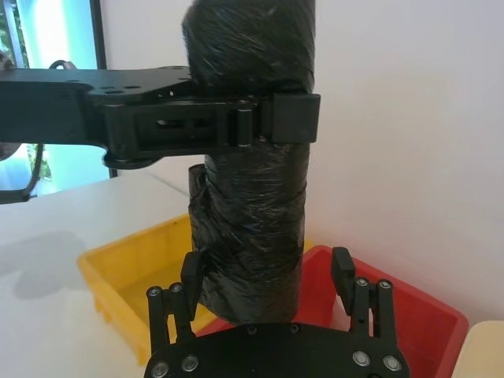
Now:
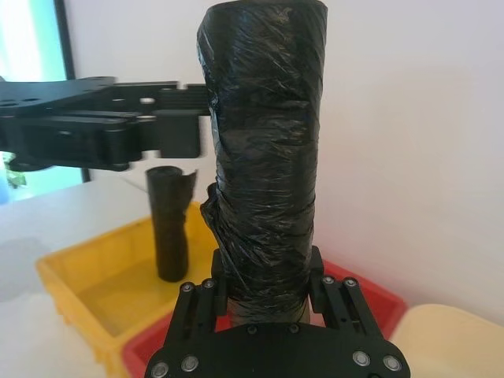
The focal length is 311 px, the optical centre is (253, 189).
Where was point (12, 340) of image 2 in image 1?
[56, 335]
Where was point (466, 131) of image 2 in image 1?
out of view
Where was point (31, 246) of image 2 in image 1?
[67, 240]
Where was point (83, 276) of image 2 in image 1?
[121, 274]
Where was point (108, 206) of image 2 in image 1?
[139, 203]
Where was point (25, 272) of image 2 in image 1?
[62, 266]
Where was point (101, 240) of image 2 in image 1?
[140, 238]
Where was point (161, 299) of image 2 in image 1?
hidden
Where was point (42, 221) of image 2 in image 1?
[76, 216]
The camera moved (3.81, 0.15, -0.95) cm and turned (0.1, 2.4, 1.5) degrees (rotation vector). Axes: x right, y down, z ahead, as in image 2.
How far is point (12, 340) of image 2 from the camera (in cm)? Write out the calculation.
Match in image 1: (56, 335)
Lens distortion: small
With the camera's turn undone = (56, 335) rotated by (-0.1, -2.4, -1.5) degrees = (41, 345)
Parallax in x = 41 - 12 = 29 px
Pixels from centre = 41 - 253 = -212 px
Depth = (focal length * move right - pixels from centre * move ahead) / parallax = (311 * 3.81 - (-212) * (-0.95)) / 29 = (1184.91 - 201.4) / 29 = 983.51 / 29 = 33.9 cm
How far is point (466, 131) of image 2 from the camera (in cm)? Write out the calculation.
Match in image 1: out of view, so can't triangulate
Depth by eye ~ 29.4 cm
